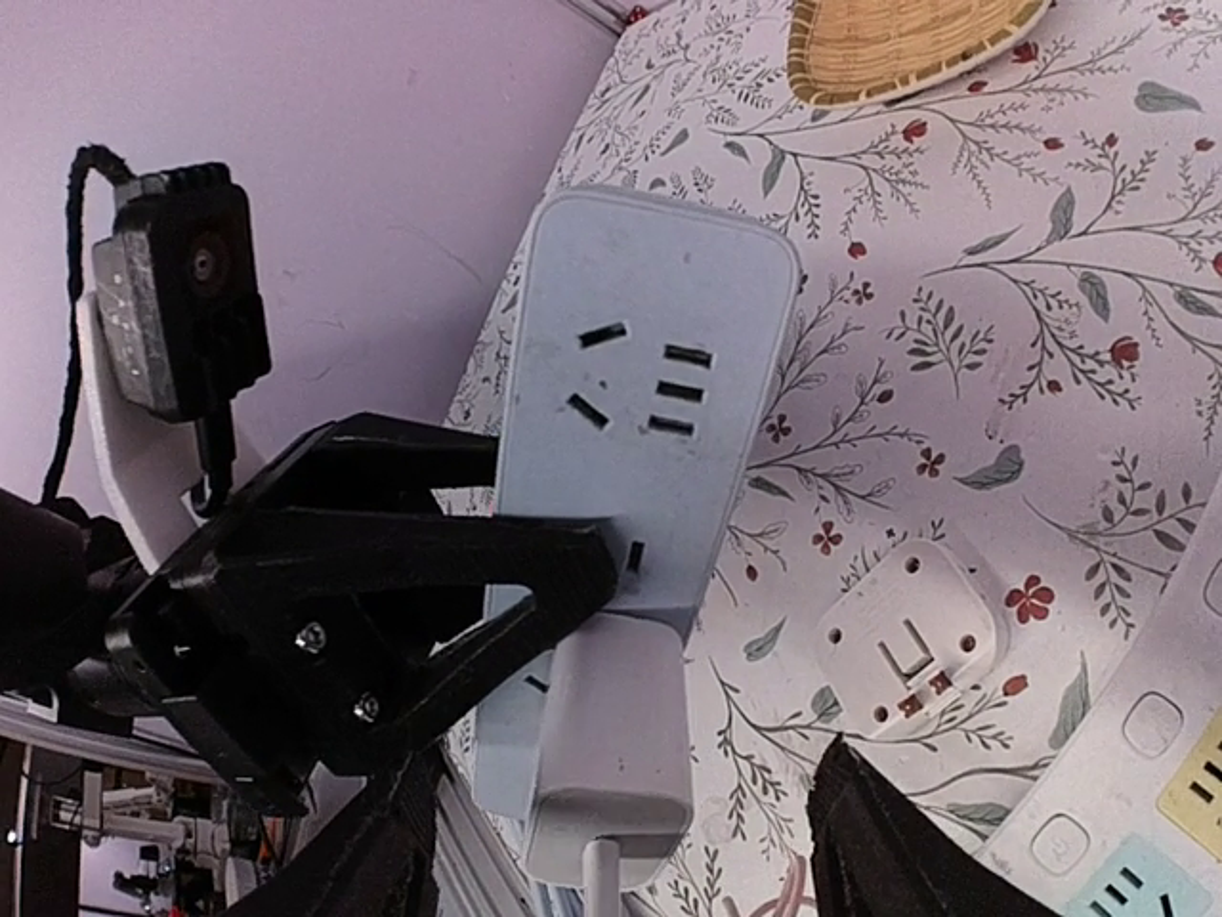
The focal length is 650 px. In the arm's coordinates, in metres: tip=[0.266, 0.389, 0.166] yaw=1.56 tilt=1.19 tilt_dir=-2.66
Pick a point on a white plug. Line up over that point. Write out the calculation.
White plug: pixel (617, 746)
Spot straight below the gripper: (624, 788)
Offset right in the image ≈ -0.003 m
Offset up in the image ≈ 0.007 m
Image right, in the arm's axes = (cos(yaw), sin(yaw)) = (cos(1.56), sin(1.56)) = (0.011, 1.000)
Image up, in the arm's axes = (-sin(yaw), cos(yaw)) = (-1.000, 0.011)
Move = offset right × image right + offset up × image up = -0.003 × (0.011, 1.000) + 0.007 × (-1.000, 0.011) = (-0.007, -0.003) m
Goal = tip + move = (0.266, 0.389) + (-0.007, -0.003) = (0.259, 0.386) m
Length of the move = √((-0.007)² + (-0.003)²) = 0.008 m
Lined up already (within 0.02 m)? 0.008 < 0.02, so yes
